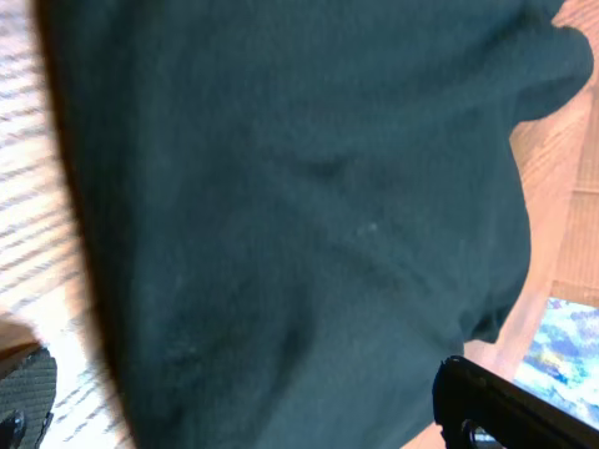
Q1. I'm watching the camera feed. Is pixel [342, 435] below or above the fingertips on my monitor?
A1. below

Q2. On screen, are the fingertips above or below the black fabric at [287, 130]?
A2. below

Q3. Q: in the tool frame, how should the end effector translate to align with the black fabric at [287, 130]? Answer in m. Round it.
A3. right 0.01 metres; up 0.04 metres

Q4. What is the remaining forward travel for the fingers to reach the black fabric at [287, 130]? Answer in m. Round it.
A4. 0.05 metres

